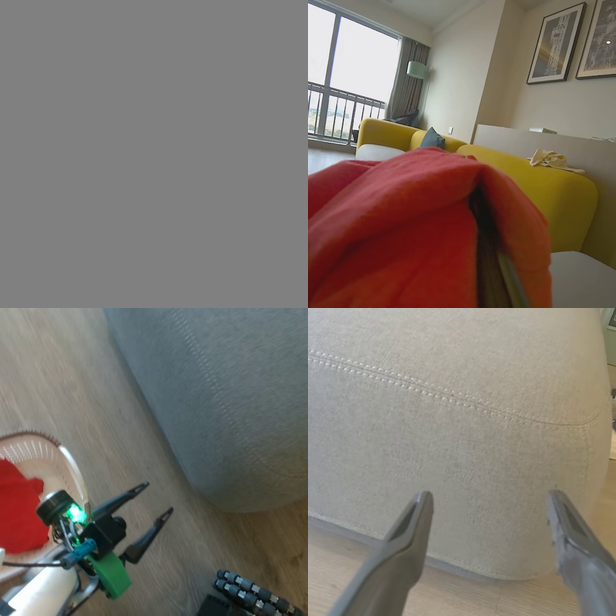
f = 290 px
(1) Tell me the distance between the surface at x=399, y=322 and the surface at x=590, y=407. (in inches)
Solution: 8.8 inches
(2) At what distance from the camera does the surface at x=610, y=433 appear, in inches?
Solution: 12.7 inches
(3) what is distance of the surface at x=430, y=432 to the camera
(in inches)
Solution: 11.2 inches
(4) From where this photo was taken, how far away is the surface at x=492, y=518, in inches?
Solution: 12.3 inches
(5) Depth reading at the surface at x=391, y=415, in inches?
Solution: 11.4 inches
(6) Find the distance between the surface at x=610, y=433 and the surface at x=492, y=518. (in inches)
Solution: 6.6 inches
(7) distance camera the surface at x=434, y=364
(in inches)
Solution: 11.3 inches
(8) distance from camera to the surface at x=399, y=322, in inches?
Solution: 12.9 inches
